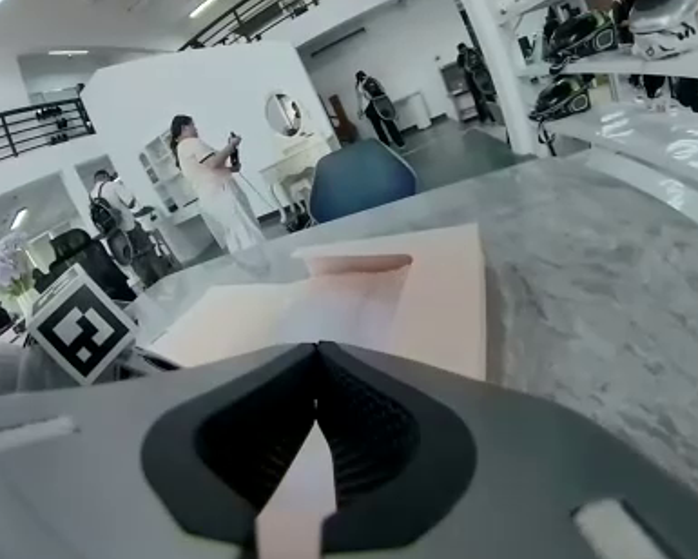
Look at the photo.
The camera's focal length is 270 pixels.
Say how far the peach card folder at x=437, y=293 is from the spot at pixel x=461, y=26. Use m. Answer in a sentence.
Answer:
The 3D distance between the peach card folder at x=437, y=293 and the spot at pixel x=461, y=26 comes to 5.984 m.
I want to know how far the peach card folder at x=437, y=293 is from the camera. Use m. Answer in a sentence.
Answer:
The z-distance from the camera to the peach card folder at x=437, y=293 is 0.218 m.
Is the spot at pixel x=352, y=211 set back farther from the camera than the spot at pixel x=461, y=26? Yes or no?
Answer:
no
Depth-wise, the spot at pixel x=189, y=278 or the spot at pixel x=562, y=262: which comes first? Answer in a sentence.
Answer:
Between the spot at pixel x=189, y=278 and the spot at pixel x=562, y=262, the one more in the foreground is the spot at pixel x=562, y=262.
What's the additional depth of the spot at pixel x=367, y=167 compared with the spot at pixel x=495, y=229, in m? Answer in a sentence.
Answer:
How much farther the spot at pixel x=367, y=167 is than the spot at pixel x=495, y=229 from the camera: 0.702 m.
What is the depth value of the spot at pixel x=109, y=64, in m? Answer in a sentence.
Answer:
From the viewpoint of this photo, the spot at pixel x=109, y=64 is 3.819 m away.
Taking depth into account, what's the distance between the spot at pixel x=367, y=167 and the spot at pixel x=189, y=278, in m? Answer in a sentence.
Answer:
From the spot at pixel x=367, y=167 to the spot at pixel x=189, y=278 it is 0.775 m.
